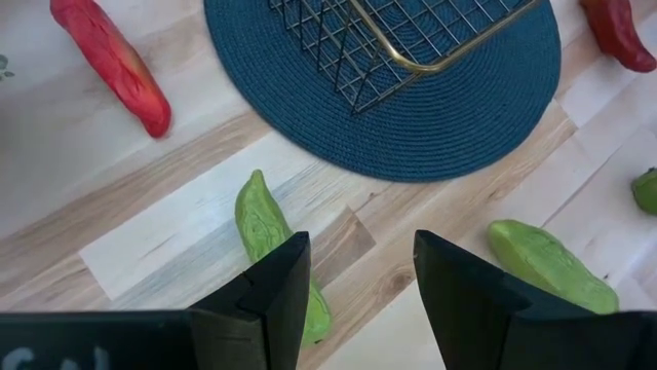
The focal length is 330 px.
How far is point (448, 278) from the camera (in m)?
0.080
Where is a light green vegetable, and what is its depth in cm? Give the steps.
Pixel: (535, 257)
Opposite edges: (488, 232), (617, 297)
Apparent size = sqrt((617 - 488)^2 + (297 - 232)^2) = 144 px
Actual size ≈ 11.5 cm
Distance = focal length * actual size / apparent size = 330 * 11.5 / 144 = 26.4 cm
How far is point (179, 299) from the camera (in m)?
0.244
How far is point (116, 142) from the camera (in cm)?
26.1
